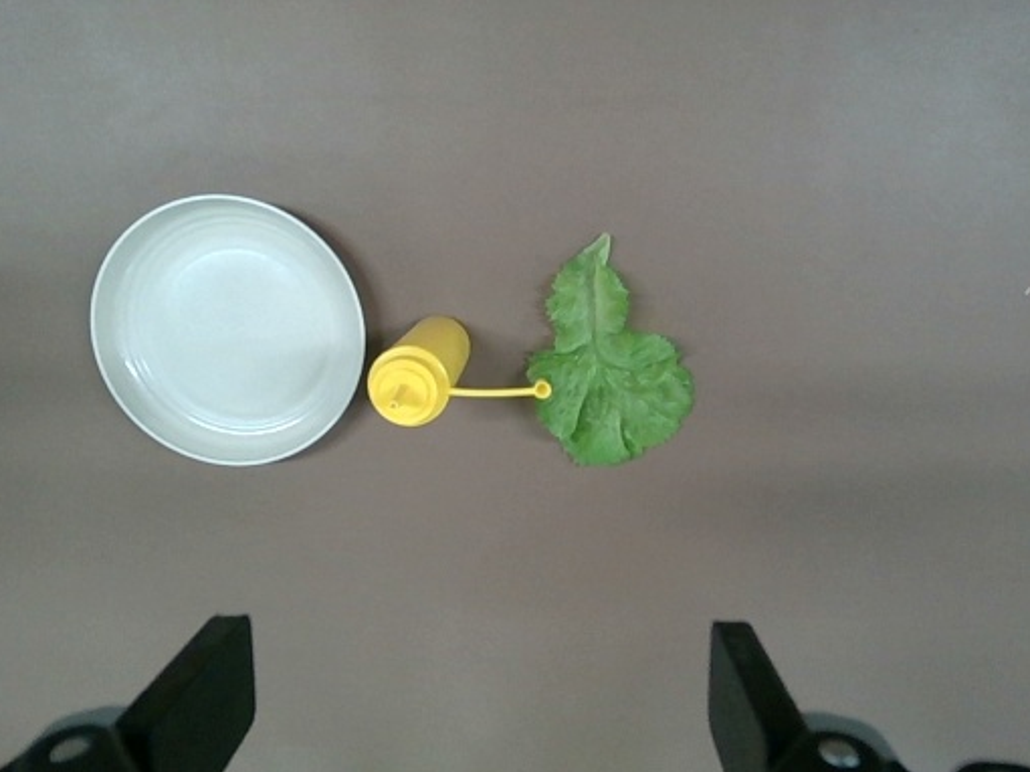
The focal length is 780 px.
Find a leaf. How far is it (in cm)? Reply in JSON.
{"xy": [623, 382], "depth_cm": 58.1}
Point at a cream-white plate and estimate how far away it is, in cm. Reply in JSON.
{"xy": [227, 322], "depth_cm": 57.9}
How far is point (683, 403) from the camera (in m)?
0.589
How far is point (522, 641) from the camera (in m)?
0.637
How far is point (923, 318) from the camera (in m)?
0.584
